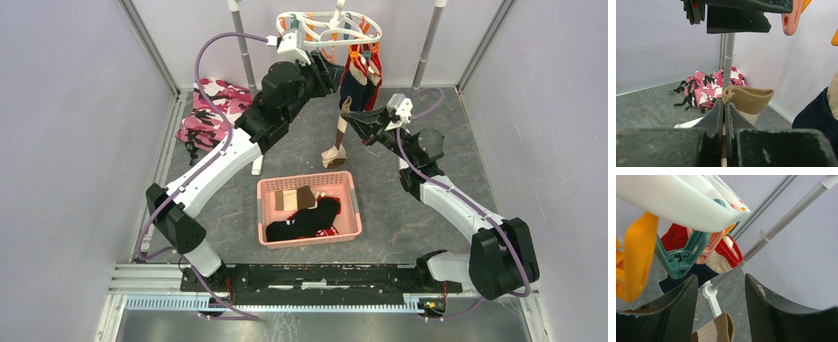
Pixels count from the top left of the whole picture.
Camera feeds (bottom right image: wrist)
Q: Report the point-to-point distance between the teal clip at (681, 256) and the orange clip at (625, 255). In cm, please.
A: 5
Q: What's the distance to the teal clip at (681, 256) from the camera position, in cm?
A: 10
Q: What's the camera's distance to the orange clip at (625, 255), in cm?
A: 5
Q: How far is the point at (687, 321) from me, looking through this camera, in cm?
A: 10
Q: In this picture, how far from the camera is the point at (835, 231), in cm?
A: 55
